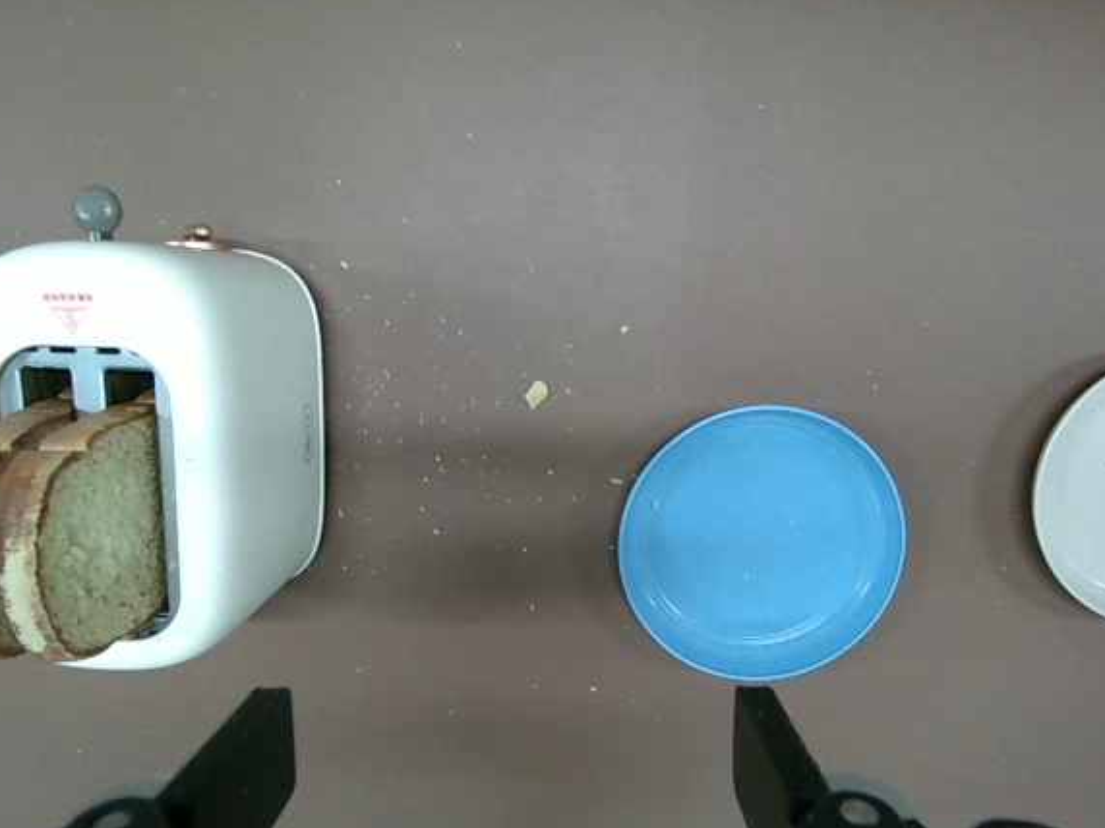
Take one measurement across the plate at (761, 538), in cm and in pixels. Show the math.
True span ~ 19.8 cm
Edges: (620, 544), (904, 544)
Apparent span = 904 - 620 = 284 px
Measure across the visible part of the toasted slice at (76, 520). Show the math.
True span ~ 10.4 cm
Edges: (70, 426), (85, 656)
Apparent span = sqrt((85 - 70)**2 + (656 - 426)**2) = 230 px
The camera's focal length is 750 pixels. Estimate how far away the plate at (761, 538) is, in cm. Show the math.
Distance from the camera = focal length * true span / apparent span = 750 * 19.8 / 284 = 52.3 cm
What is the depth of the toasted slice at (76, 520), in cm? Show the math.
Distance from the camera = focal length * true span / apparent span = 750 * 10.4 / 230 = 33.9 cm
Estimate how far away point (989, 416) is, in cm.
52.4
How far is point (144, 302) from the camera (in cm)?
35.9
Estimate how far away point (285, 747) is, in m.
0.147
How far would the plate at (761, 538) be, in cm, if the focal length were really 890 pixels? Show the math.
Distance from the camera = focal length * true span / apparent span = 890 * 19.8 / 284 = 62.0 cm
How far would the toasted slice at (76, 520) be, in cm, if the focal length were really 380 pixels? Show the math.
Distance from the camera = focal length * true span / apparent span = 380 * 10.4 / 230 = 17.2 cm
